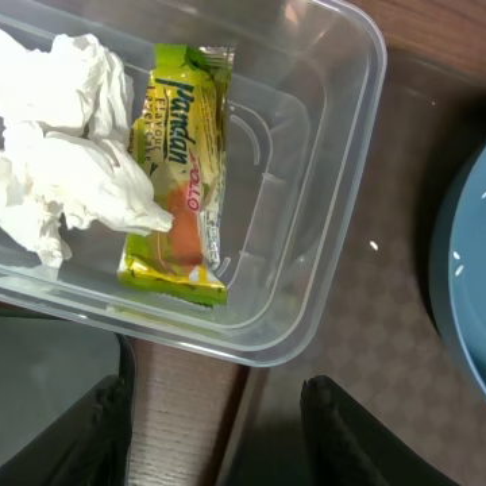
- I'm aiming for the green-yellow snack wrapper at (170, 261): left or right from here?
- left
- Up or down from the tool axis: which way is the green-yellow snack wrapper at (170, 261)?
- down
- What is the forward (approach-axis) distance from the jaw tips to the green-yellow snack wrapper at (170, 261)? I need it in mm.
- roughly 123 mm
